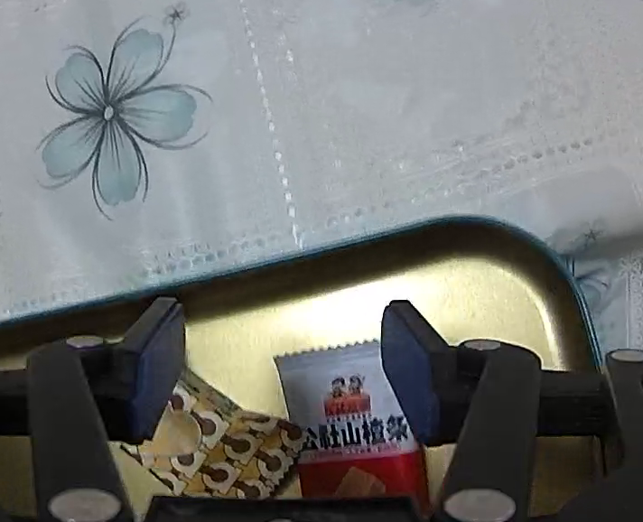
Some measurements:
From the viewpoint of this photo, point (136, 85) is 25.8 centimetres away.
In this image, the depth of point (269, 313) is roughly 23.1 centimetres.
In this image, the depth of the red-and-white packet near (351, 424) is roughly 21.2 centimetres.
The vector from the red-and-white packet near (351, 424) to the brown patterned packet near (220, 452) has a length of 4.3 centimetres.
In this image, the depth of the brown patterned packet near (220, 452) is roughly 21.3 centimetres.
